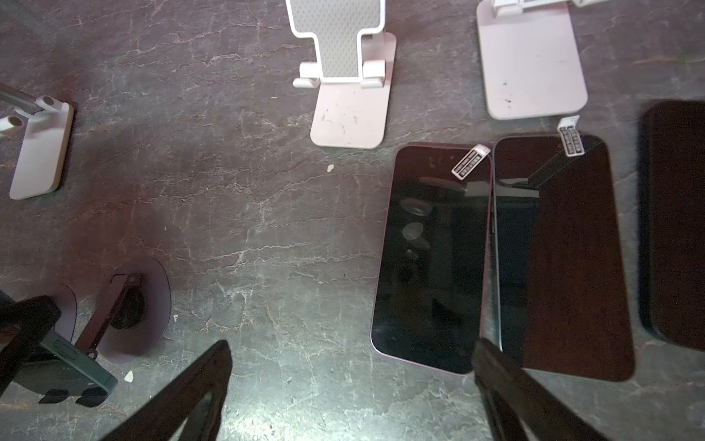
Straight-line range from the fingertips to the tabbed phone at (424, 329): 0.092 m.
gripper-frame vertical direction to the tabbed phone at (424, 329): Down.
